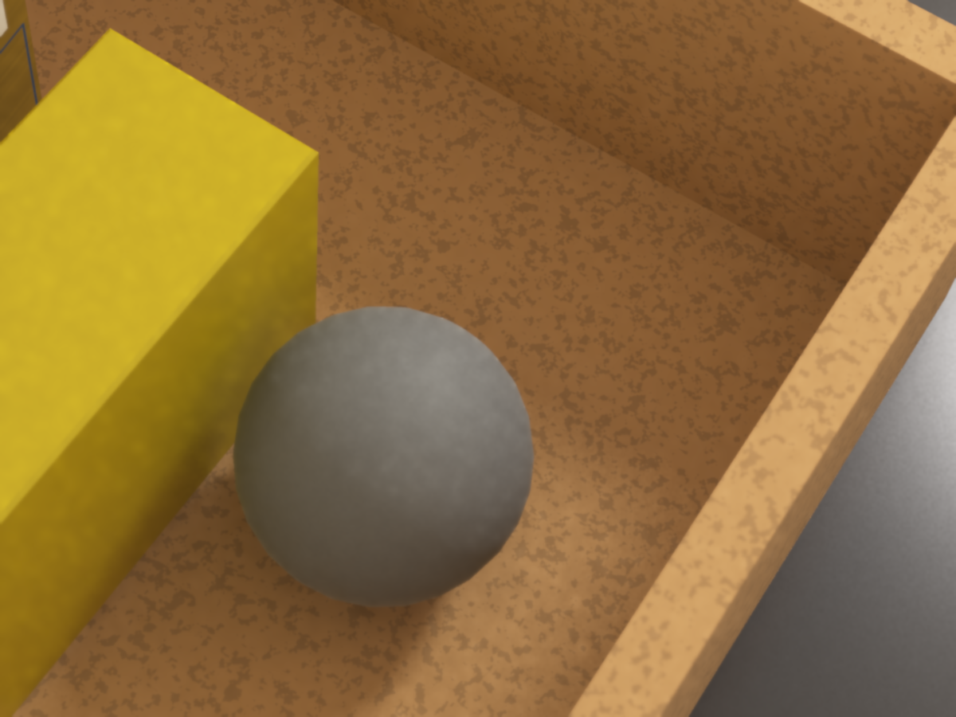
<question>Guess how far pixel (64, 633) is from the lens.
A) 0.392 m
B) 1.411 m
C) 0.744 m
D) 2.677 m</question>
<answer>A) 0.392 m</answer>
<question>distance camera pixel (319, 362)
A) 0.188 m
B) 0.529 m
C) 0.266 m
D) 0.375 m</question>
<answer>D) 0.375 m</answer>
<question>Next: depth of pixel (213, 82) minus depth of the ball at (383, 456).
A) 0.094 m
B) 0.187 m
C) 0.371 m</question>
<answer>A) 0.094 m</answer>
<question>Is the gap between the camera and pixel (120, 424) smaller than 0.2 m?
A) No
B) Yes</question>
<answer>A) No</answer>
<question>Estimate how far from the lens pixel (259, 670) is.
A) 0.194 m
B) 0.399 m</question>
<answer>B) 0.399 m</answer>
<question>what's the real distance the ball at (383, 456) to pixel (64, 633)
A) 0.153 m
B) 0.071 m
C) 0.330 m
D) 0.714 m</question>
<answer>B) 0.071 m</answer>
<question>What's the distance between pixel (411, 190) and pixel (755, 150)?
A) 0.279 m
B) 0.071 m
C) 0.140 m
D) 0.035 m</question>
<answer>B) 0.071 m</answer>
